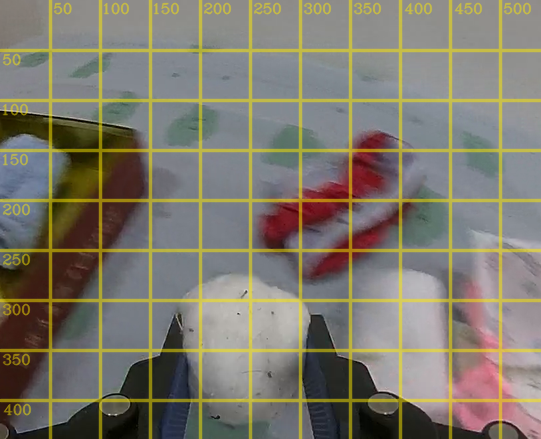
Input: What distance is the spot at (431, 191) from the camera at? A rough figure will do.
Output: 32 centimetres.
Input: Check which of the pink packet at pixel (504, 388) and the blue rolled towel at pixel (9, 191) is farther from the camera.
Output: The blue rolled towel.
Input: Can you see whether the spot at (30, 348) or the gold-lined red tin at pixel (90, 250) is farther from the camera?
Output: The gold-lined red tin at pixel (90, 250).
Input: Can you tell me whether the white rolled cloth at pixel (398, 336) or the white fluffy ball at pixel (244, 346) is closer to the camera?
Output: The white fluffy ball.
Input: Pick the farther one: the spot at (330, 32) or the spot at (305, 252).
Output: The spot at (330, 32).
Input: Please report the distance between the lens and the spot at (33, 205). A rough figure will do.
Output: 26 centimetres.
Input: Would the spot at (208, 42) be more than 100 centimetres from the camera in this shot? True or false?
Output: False.
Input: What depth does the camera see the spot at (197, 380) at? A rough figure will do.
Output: 10 centimetres.
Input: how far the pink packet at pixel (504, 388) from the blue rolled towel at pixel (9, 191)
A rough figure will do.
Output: 34 centimetres.
